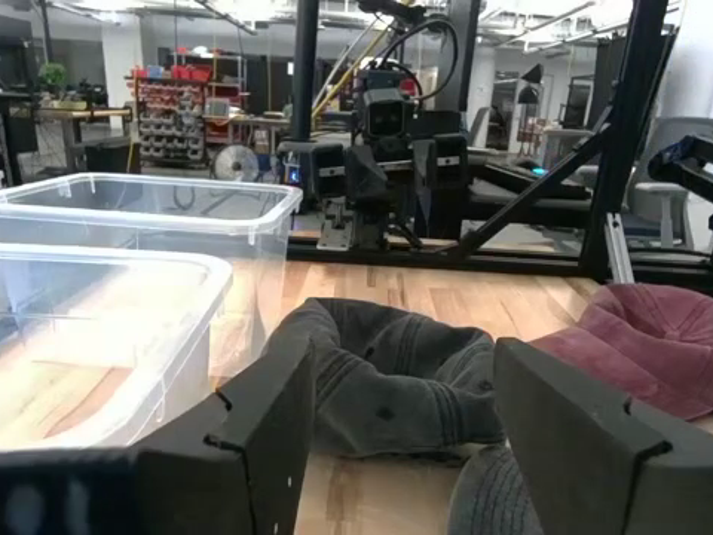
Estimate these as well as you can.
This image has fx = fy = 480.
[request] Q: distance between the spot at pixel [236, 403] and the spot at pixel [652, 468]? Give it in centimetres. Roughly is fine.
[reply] Approximately 6 centimetres.
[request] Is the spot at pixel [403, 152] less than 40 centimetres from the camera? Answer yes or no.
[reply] No.
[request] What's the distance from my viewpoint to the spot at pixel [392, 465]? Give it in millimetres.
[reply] Approximately 343 millimetres.
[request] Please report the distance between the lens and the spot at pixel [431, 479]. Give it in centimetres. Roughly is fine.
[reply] Approximately 33 centimetres.
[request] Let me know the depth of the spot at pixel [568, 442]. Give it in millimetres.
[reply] Approximately 77 millimetres.
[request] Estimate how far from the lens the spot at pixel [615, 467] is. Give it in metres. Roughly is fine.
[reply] Approximately 0.07 metres.
